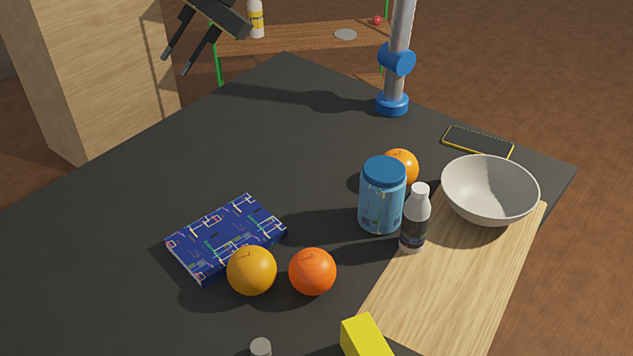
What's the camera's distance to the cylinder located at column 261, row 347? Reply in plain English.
In camera coordinates, the cylinder located at column 261, row 347 has a depth of 81.1 cm.
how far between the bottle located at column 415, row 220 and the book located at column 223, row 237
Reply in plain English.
The book located at column 223, row 237 lies at a distance from the bottle located at column 415, row 220 of about 34.7 cm.
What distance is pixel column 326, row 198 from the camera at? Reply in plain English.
Pixel column 326, row 198 sits 109.1 cm from the camera.
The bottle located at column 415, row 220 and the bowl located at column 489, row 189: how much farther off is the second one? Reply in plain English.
The depth of the bowl located at column 489, row 189 exceeds that of the bottle located at column 415, row 220 by 17.5 cm.
